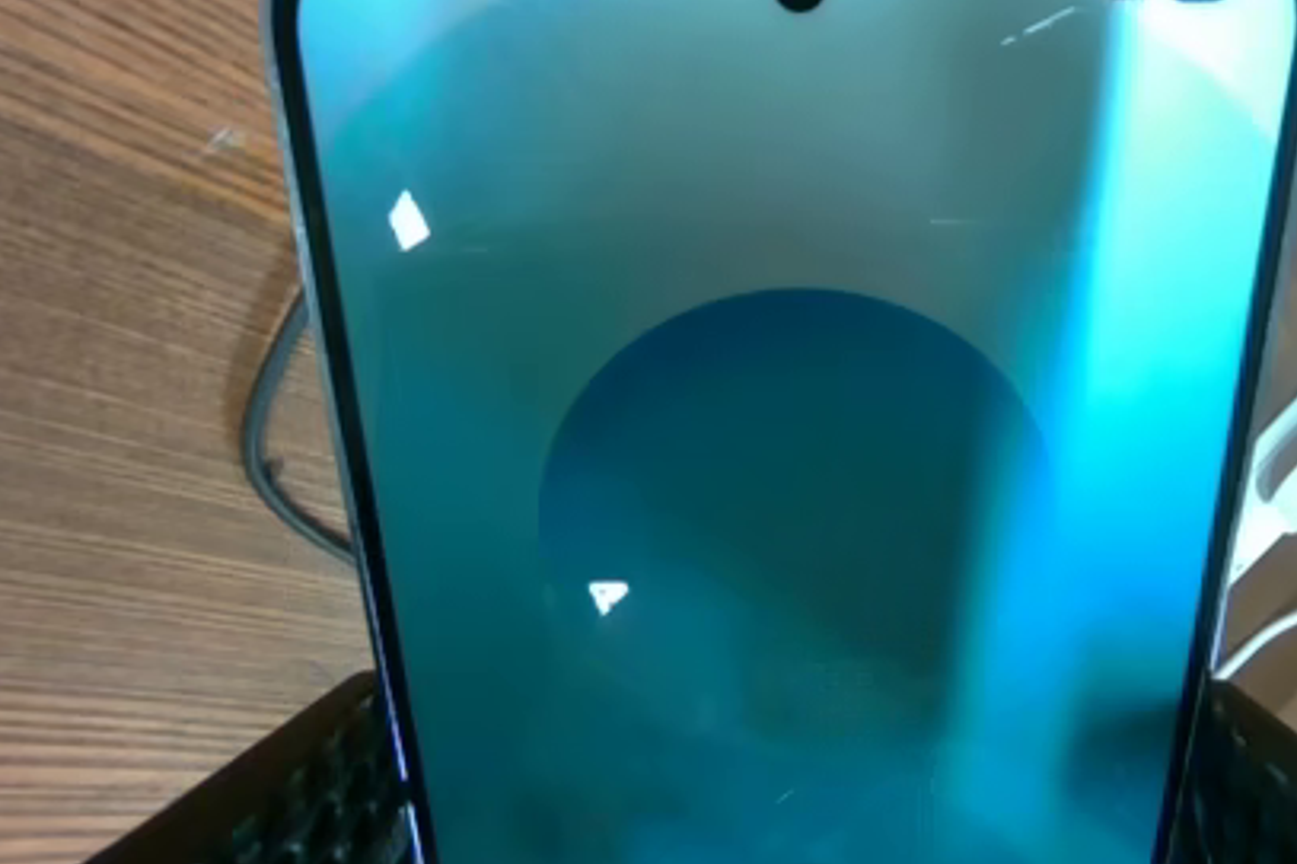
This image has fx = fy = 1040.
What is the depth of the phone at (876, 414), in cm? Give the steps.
Actual span ≈ 6.9 cm
Edges: (333, 414), (1247, 414)
Apparent span = 1247 - 333 = 914 px
Distance from the camera = focal length * actual span / apparent span = 1040 * 6.9 / 914 = 7.9 cm
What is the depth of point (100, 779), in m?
0.246
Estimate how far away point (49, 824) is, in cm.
24.6
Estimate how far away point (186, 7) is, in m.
0.163
